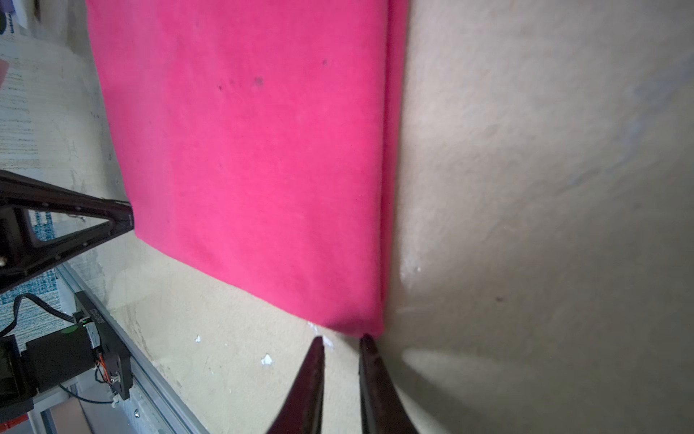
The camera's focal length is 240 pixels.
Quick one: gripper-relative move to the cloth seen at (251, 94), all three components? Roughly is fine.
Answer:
Left 1 inch, up 3 inches and forward 1 inch.
